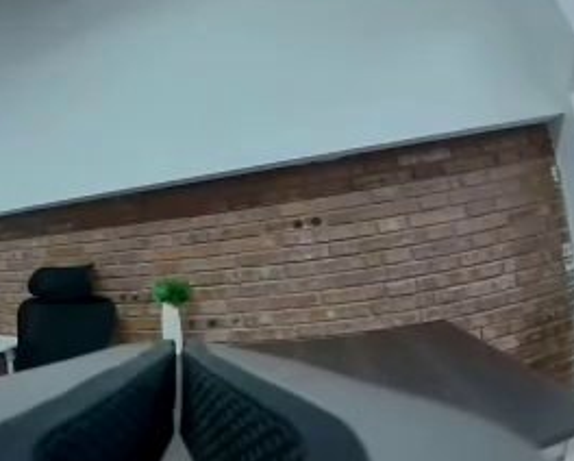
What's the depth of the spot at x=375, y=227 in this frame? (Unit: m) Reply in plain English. The spot at x=375, y=227 has a depth from the camera of 1.34 m.
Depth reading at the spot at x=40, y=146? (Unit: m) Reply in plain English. From the viewpoint of this photo, the spot at x=40, y=146 is 1.26 m away.
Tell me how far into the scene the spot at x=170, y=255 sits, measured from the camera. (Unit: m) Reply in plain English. From the lens, the spot at x=170, y=255 is about 1.36 m away.
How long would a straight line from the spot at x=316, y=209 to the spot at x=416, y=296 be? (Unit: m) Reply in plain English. As the crow flies, the spot at x=316, y=209 to the spot at x=416, y=296 is 0.51 m.
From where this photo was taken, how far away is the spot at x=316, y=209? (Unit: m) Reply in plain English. The z-distance from the camera to the spot at x=316, y=209 is 1.35 m.
